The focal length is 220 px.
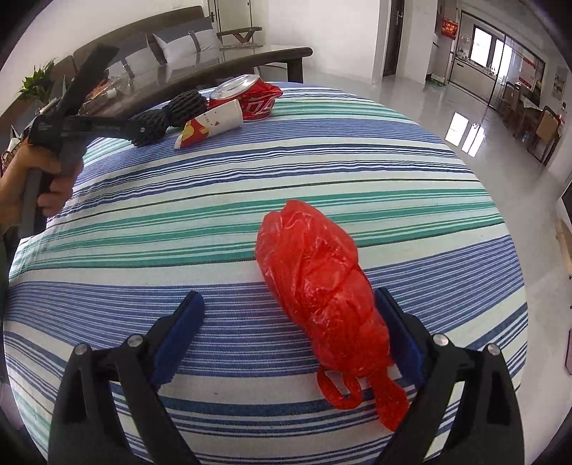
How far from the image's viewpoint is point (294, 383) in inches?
3.57

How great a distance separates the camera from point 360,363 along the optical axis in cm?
7.6

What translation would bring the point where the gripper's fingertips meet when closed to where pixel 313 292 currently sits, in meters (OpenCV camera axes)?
(0.009, -0.015, -0.048)

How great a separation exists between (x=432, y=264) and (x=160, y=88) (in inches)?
22.60

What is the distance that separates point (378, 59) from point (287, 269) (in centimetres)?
266.0

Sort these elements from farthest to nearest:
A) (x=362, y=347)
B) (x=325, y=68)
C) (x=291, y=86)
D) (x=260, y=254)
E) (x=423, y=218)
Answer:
(x=325, y=68)
(x=291, y=86)
(x=423, y=218)
(x=260, y=254)
(x=362, y=347)

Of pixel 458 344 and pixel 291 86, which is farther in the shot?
pixel 291 86

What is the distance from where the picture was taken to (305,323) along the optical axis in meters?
0.085

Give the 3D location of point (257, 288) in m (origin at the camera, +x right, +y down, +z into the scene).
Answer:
(-0.017, 0.029, 0.122)

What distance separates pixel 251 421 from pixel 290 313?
0.201 feet

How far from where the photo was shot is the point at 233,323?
0.110 meters

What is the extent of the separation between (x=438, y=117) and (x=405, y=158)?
2164 mm

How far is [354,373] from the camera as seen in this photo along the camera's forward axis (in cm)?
7.7

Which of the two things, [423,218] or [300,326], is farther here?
[423,218]

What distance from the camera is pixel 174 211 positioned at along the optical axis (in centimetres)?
15.9

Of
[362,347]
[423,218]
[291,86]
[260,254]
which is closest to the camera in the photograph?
[362,347]

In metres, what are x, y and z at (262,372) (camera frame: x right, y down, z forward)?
(-0.012, 0.067, 0.094)

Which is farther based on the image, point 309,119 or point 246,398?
point 309,119

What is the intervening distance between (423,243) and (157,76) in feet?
6.921

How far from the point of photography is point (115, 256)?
13.5cm

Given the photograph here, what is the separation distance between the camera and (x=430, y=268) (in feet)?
0.407

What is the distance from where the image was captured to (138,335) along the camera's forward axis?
67mm

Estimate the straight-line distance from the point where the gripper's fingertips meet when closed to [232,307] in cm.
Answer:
3.4

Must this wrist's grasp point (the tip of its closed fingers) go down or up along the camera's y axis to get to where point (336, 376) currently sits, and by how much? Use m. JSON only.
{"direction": "down", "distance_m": 0.033}

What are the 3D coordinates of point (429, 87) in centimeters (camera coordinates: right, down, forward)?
(224.8, -235.1, 228.1)

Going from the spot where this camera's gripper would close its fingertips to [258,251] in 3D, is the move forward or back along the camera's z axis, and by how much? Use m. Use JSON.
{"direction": "back", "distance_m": 0.023}

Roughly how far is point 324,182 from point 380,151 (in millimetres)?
88
